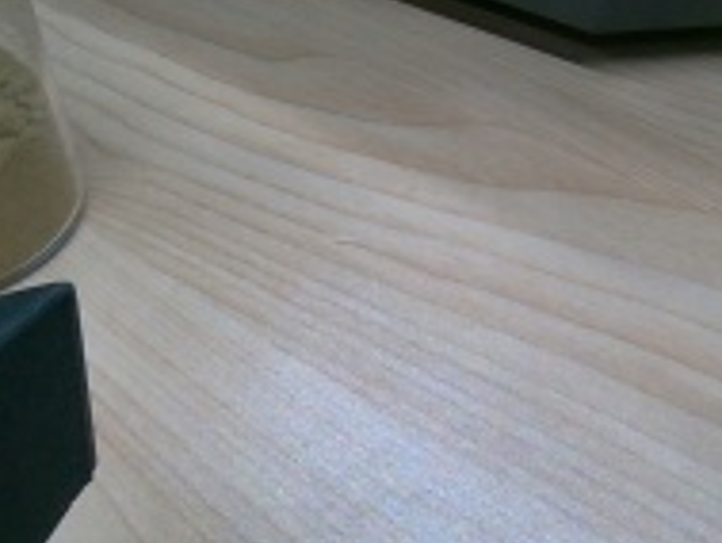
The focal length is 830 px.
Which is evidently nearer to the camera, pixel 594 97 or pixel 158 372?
pixel 158 372

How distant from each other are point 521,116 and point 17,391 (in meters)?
0.182

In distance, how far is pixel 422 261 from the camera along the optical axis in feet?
0.640

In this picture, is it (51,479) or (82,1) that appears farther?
(82,1)

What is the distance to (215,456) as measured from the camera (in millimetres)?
162

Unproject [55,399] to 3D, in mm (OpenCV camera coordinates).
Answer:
(-31, 13, 87)

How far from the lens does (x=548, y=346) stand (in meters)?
0.174

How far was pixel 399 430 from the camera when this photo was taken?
0.163 metres

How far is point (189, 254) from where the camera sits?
0.669 ft

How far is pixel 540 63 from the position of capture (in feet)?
0.831

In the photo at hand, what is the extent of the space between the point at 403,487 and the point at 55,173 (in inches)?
4.33

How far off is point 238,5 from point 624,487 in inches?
8.49

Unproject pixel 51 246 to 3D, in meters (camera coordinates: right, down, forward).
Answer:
(-0.074, -0.006, 0.204)

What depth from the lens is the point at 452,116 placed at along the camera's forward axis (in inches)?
9.31

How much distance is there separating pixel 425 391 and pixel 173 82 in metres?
0.143

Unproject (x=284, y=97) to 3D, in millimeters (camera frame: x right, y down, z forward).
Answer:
(-22, -52, 250)

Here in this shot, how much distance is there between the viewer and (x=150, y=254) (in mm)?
205

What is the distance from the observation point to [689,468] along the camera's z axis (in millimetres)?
151

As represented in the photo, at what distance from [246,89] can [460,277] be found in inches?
4.03

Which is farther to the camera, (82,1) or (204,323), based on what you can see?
(82,1)

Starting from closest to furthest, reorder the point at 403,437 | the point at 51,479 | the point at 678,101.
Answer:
1. the point at 51,479
2. the point at 403,437
3. the point at 678,101

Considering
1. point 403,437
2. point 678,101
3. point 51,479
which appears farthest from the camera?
point 678,101

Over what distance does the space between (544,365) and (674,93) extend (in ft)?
0.370
